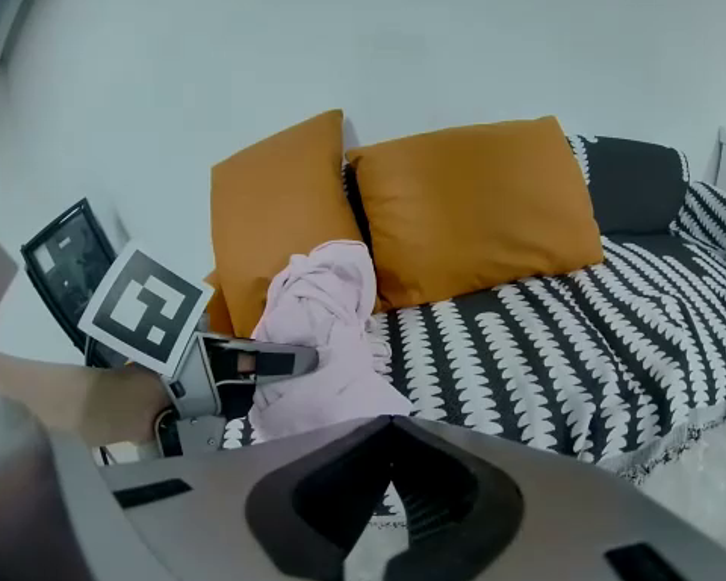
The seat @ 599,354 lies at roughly 215 mm from the camera.
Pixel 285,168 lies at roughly 458 mm from the camera.
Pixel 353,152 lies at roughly 459 mm from the camera.
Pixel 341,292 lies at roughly 256 mm from the camera.
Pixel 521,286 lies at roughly 367 mm from the camera.
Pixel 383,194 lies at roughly 414 mm from the camera.
